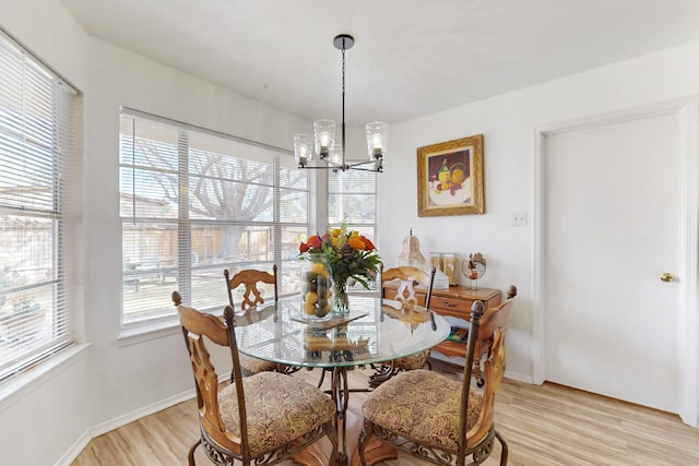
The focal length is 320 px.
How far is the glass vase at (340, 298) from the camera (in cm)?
195.1
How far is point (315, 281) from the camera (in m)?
1.776
